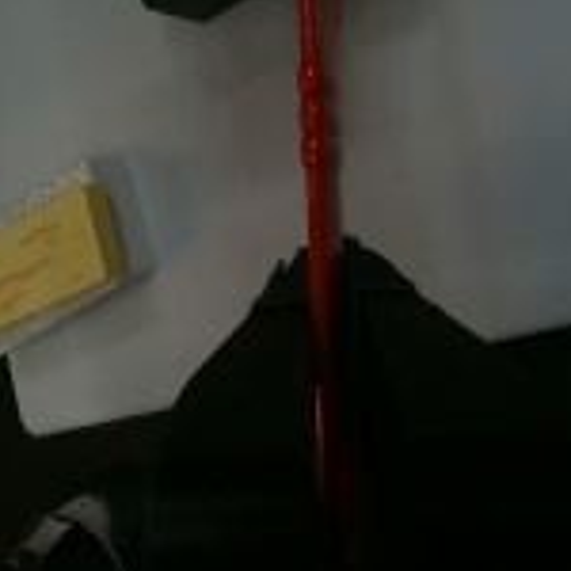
Prompt: Less than 20 centimeters between the lens and the spot at [20, 416]? (Y/N)
Response: N

Prompt: How far does the camera sit from the spot at [401, 1]? Measure in centimetres. A rough figure will do. Digits only.
Response: 18

Prompt: What's the distance to the spot at [100, 39] from the camera position? Measure in centimetres. A rough figure will do. Digits only.
Response: 22

Prompt: In three-dimensional space, how far apart are the spot at [458, 28] and the spot at [39, 226]? Measure in centimetres. A rough figure will do. Digits only.
Response: 14

Prompt: what is distance of the spot at [413, 9] to the camera
Measure in centimetres. A rough figure will do. Digits only.
Response: 18

Prompt: Depth to the spot at [523, 59], please. Measure in centimetres. A rough figure will do. Digits only.
Response: 17

Prompt: How far does the camera sit from the spot at [458, 28]? Measure in centimetres. A rough figure will do. Digits only.
Response: 18

